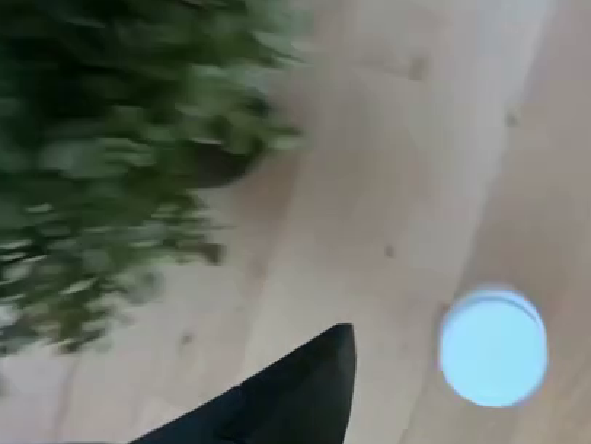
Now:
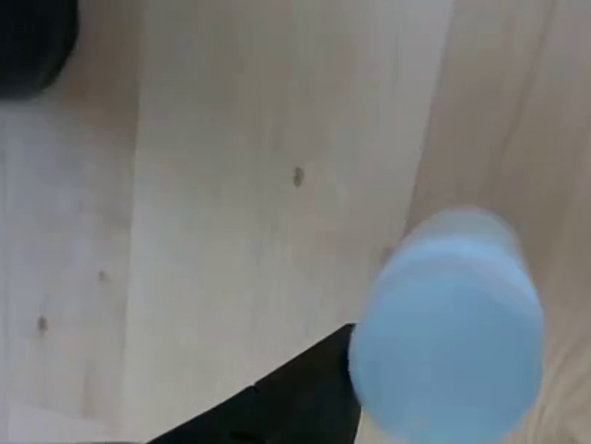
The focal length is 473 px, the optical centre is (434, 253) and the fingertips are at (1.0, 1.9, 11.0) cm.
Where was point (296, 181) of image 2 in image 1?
[387, 253]
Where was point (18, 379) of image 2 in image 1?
[158, 379]
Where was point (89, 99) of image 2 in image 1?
[255, 197]
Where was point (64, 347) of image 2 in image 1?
[199, 358]
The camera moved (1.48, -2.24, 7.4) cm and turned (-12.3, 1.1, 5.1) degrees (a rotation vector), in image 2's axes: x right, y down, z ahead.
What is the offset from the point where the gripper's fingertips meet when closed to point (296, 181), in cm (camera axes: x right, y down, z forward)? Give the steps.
Match in image 1: (387, 253)
Lens distortion: small
Without the rotation = (387, 253) rotated by (12.3, -1.1, -5.1) degrees = (372, 155)
Parallax in x = 372 - 296 = 76 px
Pixels from centre = 372 - 434 = -62 px
Depth = (focal length × move right - pixels from centre × move ahead) / parallax = (473 × 1.48 - (-62) × 7.4) / 76 = (700.04 - (-458.8)) / 76 = 1158.84 / 76 = 15.2 cm
Right of the camera = (x - centre x) × depth / focal length = (296 - 434) × 15.2 / 473 = -4.4 cm
Down from the camera = (y - centre y) × depth / focal length = (181 - 253) × 15.2 / 473 = -2.3 cm
From the fingertips = (right, down, depth) - fingertips = (-4.4, -2.3, 15.2) - (1.0, 1.9, 11.0) = (-5.4, -4.2, 4.2) cm
Between the fingers? no
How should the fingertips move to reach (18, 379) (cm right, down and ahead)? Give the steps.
Match in image 1: (158, 379)
Lens distortion: small
Without the rotation = (158, 379) rotated by (12.3, -1.1, -5.1) degrees = (164, 299)
Parallax in x = 164 - 18 = 146 px
Pixels from centre = 164 - 434 = -270 px
Depth = (focal length × move right - pixels from centre × move ahead) / parallax = (473 × 1.48 - (-270) × 7.4) / 146 = (700.04 - (-1998)) / 146 = 2698.04 / 146 = 18.5 cm
Right of the camera ≈ -16.5 cm
Down from the camera ≈ 5.0 cm
From the fingertips = (right, down, depth) - fingertips = (-16.5, 5.0, 18.5) - (1.0, 1.9, 11.0) = (-17.5, 3.1, 7.5) cm
Between the fingers? no
